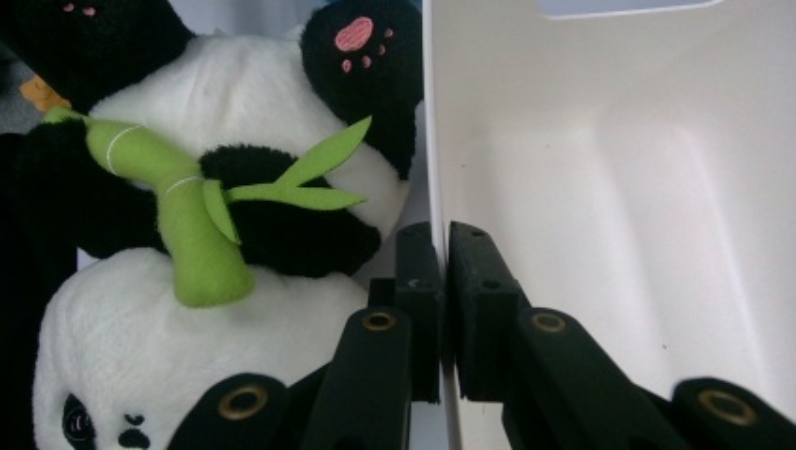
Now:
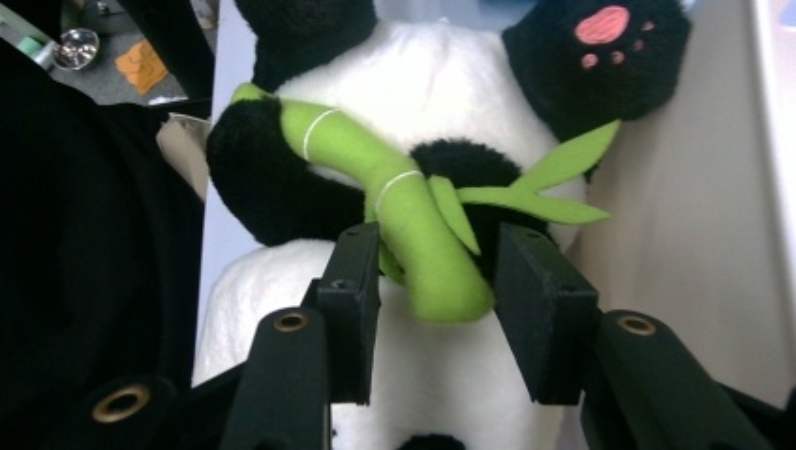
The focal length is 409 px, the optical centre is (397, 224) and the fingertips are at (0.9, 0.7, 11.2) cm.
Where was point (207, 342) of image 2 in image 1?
[40, 356]
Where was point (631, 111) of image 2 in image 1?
[391, 106]
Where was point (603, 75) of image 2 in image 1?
[358, 78]
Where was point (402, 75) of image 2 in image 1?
[200, 89]
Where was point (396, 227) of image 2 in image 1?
[166, 227]
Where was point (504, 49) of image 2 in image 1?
[301, 57]
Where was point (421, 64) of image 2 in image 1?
[216, 78]
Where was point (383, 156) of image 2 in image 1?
[174, 165]
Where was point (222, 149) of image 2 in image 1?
[24, 172]
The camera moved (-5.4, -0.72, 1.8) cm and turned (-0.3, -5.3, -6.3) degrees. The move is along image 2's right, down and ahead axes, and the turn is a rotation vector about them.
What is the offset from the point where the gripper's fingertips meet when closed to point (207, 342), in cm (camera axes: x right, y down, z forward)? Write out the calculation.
Match in image 1: (40, 356)
Lens distortion: small
Without the rotation = (40, 356) rotated by (0.3, 5.3, 6.3) degrees = (91, 309)
Shift in x = 91 − 207 = -116 px
Pixels from centre = 91 − 397 = -306 px
Depth = (focal length × move right − pixels from centre × move ahead) ÷ shift = (409 × (-5.4) − (-306) × 1.8) ÷ (-116) = (-2208.6 − (-550.8)) ÷ (-116) = -1657.8 ÷ (-116) = 14.3 cm
Right of the camera = (x − centre x) × depth ÷ focal length = (207 − 397) × 14.3 ÷ 409 = -6.6 cm
Down from the camera = (y − centre y) × depth ÷ focal length = (342 − 224) × 14.3 ÷ 409 = 4.1 cm
Offset = (right, down, depth) − fingertips = (-6.6, 4.1, 14.3) − (0.9, 0.7, 11.2) = (-7.5, 3.4, 3.1) cm
Between the fingers? no
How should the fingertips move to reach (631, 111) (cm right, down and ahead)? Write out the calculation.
Match in image 1: (391, 106)
Lens distortion: small
Without the rotation = (391, 106) rotated by (0.3, 5.3, 6.3) degrees = (442, 105)
Shift in x = 442 − 631 = -189 px
Pixels from centre = 442 − 397 = 45 px
Depth = (focal length × move right − pixels from centre × move ahead) ÷ shift = (409 × (-5.4) − 45 × 1.8) ÷ (-189) = (-2208.6 − 81) ÷ (-189) = -2289.6 ÷ (-189) = 12.1 cm
Right of the camera = (x − centre x) × depth ÷ focal length = (631 − 397) × 12.1 ÷ 409 = 6.9 cm
Down from the camera = (y − centre y) × depth ÷ focal length = (111 − 224) × 12.1 ÷ 409 = -3.3 cm
Offset = (right, down, depth) − fingertips = (6.9, -3.3, 12.1) − (0.9, 0.7, 11.2) = (6.0, -4.0, 0.9) cm
Between the fingers? no
